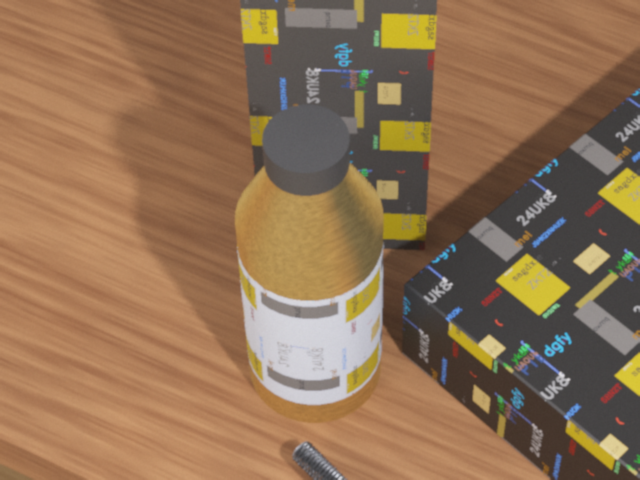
Query: Quick one: depth of the bottle at (311, 270)?
Result: 622 millimetres
Query: Which would the camera see as farther away: point (603, 280) or point (50, 61)?
Result: point (50, 61)
Query: What's the range from the camera to point (165, 27)?
Result: 834 millimetres
Query: From the viewpoint of this shot, is point (153, 420) under 1500 millimetres away? Yes or no?
Result: yes
